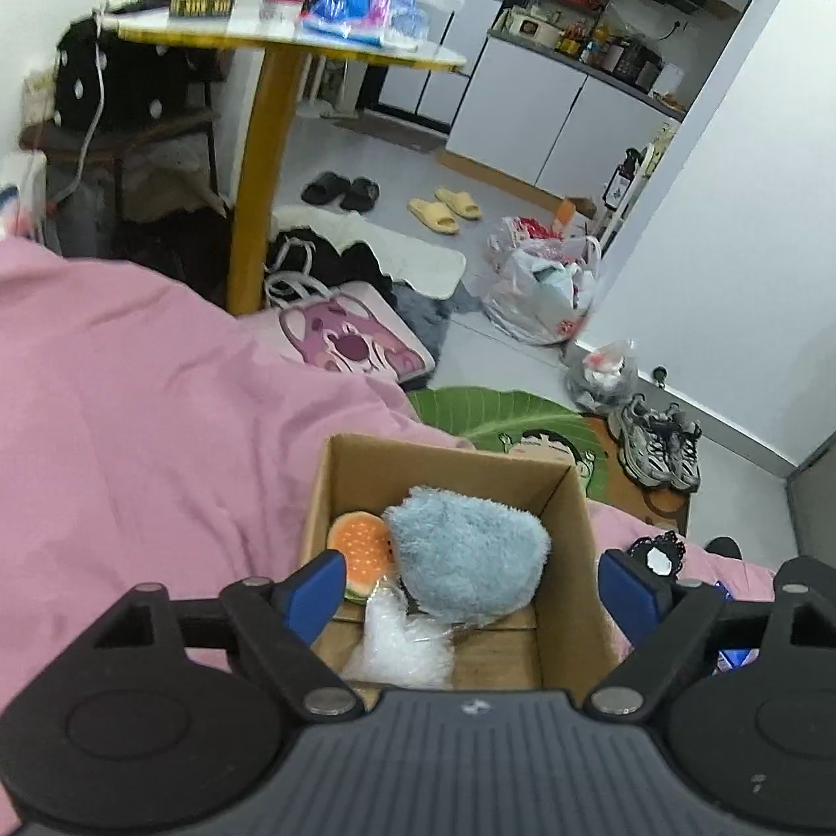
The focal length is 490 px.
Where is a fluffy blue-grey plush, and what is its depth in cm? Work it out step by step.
Position in the image: (471, 558)
Endpoints: (392, 543), (539, 578)
Size in pixels = sqrt((539 - 392)**2 + (578 - 543)**2) = 151 px
Physical size ~ 8.7 cm
Distance from the camera = focal length * physical size / size in pixels = 490 * 8.7 / 151 = 28.2 cm
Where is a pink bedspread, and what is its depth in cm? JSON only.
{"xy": [130, 439], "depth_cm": 30.3}
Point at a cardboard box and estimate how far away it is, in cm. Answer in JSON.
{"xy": [551, 644], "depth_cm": 29.4}
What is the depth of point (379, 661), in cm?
25.1
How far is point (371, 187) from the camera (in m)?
1.589
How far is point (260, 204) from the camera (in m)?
0.763
